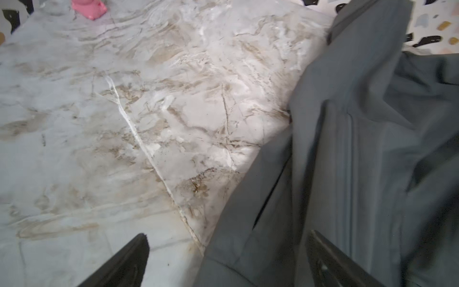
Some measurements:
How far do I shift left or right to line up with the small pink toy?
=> That's 0.221 metres to the left.
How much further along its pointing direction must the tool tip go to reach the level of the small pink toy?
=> The small pink toy: 0.273 metres.
